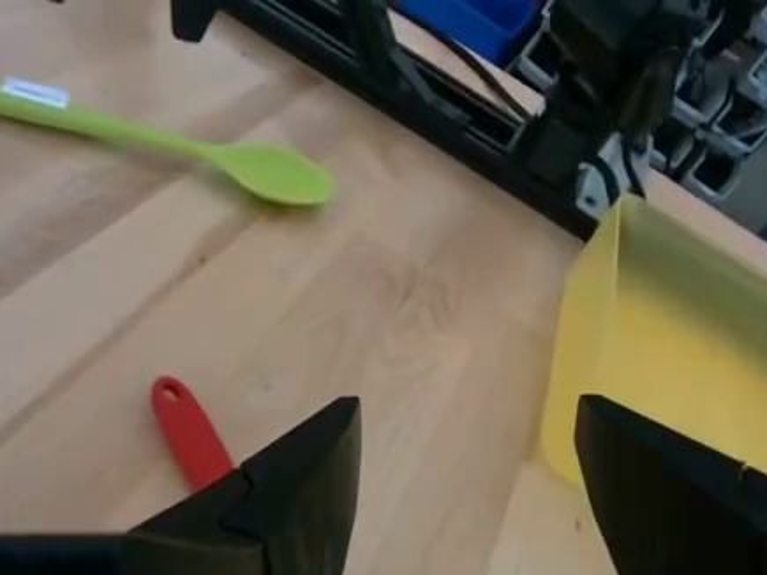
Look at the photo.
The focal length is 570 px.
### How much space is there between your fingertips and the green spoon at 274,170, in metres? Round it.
0.26 m.

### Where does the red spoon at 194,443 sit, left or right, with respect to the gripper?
Left.

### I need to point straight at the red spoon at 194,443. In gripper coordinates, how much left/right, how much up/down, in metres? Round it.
Left by 0.10 m, down by 0.07 m.

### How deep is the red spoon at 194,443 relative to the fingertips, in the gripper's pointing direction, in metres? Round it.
0.09 m.

